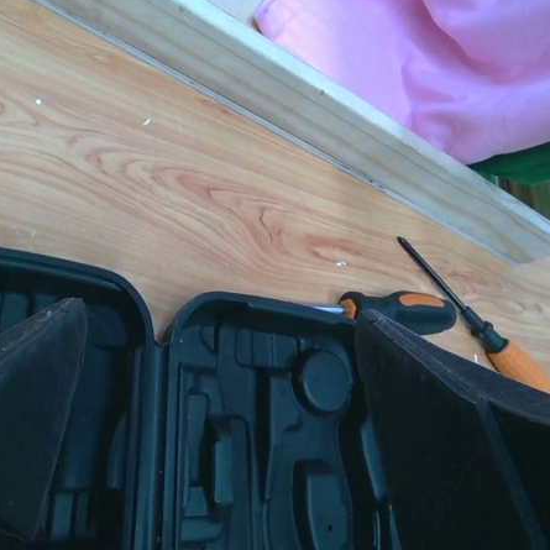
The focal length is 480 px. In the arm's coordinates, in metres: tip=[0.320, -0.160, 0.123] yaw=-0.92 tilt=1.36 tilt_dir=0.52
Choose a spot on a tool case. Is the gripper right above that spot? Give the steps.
Tool case: at (234, 431)
Going straight down, the gripper lands at: (123, 368)
Error right in the picture ≈ 0.068 m
Error up in the picture ≈ -0.021 m
Picture right, in the arm's axes = (cos(yaw), sin(yaw)) = (cos(-0.92), sin(-0.92)) = (0.606, -0.796)
Picture up, in the arm's axes = (-sin(yaw), cos(yaw)) = (0.796, 0.606)
Move = error right × picture right + error up × picture up = 0.068 × (0.606, -0.796) + (-0.021) × (0.796, 0.606) = (0.024, -0.067) m
Target = tip + move = (0.320, -0.160) + (0.024, -0.067) = (0.344, -0.227) m
Distance to move = √(0.024² + (-0.067)²) = 0.071 m
Lined up (within 0.02 m)? 0.071 ≥ 0.02, so no
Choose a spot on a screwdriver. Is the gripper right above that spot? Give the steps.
Screwdriver: at (427, 314)
Going straight down, the gripper lands at: (123, 368)
Error right in the picture ≈ 0.208 m
Error up in the picture ≈ 0.062 m
Picture right, in the arm's axes = (cos(yaw), sin(yaw)) = (cos(-0.92), sin(-0.92)) = (0.606, -0.796)
Picture up, in the arm's axes = (-sin(yaw), cos(yaw)) = (0.796, 0.606)
Move = error right × picture right + error up × picture up = 0.208 × (0.606, -0.796) + 0.062 × (0.796, 0.606) = (0.175, -0.128) m
Target = tip + move = (0.320, -0.160) + (0.175, -0.128) = (0.495, -0.288) m
Distance to move = √(0.175² + (-0.128)²) = 0.217 m
Lined up (within 0.02 m)? 0.217 ≥ 0.02, so no
